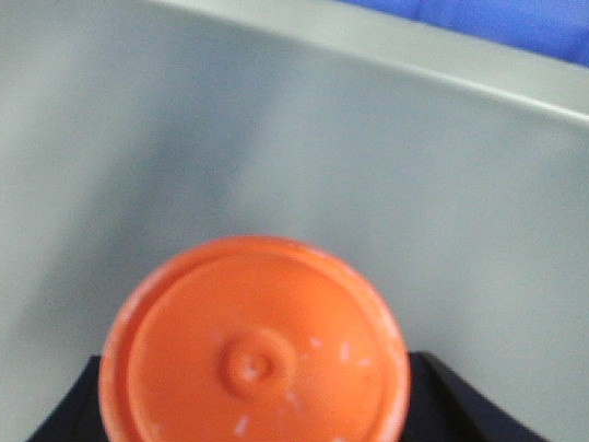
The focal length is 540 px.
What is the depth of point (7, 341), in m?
0.192
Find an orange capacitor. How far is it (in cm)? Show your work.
Location: (255, 367)
Edge pixels: (99, 380), (409, 380)
Size in the image = 409 - 99 = 310 px
True size ~ 4.6 cm
Distance = focal length * true size / size in the image = 540 * 4.6 / 310 = 8.0 cm
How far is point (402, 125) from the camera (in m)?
0.235
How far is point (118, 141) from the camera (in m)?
0.231
